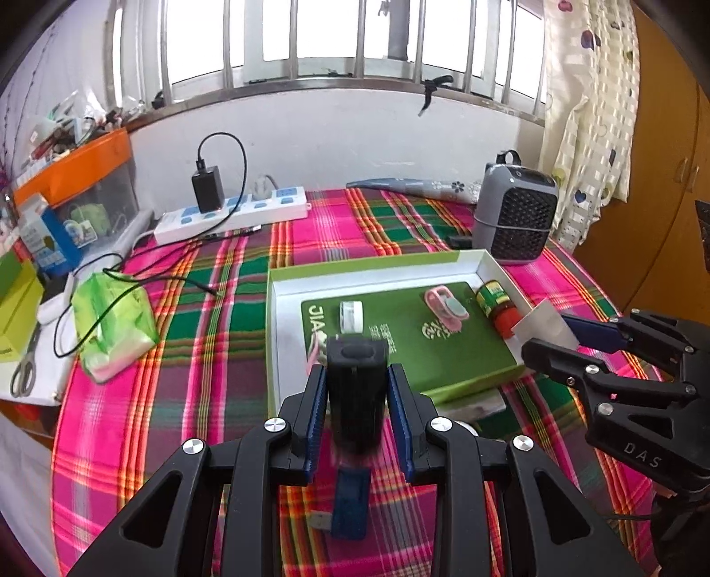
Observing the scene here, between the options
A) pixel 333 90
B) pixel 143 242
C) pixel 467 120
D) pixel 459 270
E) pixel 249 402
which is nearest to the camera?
pixel 249 402

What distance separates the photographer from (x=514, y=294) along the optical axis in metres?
0.245

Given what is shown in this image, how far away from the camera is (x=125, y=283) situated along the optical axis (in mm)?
231

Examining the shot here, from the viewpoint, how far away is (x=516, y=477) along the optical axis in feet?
0.171

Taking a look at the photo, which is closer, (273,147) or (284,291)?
(284,291)

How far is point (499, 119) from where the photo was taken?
21.08 inches

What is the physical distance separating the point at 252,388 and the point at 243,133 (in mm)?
516

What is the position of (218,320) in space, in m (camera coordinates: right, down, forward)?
(-0.134, 0.018, 0.246)

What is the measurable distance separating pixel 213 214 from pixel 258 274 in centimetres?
16.1

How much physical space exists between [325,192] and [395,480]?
452 millimetres

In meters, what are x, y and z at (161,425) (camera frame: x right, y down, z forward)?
(-0.158, 0.102, 0.167)

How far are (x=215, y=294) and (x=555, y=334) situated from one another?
0.985ft

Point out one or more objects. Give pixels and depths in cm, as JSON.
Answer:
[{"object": "black block", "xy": [357, 386], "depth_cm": 10.9}]

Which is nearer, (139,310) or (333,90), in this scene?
(139,310)

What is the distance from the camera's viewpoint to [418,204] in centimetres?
44.4

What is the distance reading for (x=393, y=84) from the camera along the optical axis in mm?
453

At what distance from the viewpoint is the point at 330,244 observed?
0.346 metres

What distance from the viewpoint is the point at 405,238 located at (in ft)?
1.197
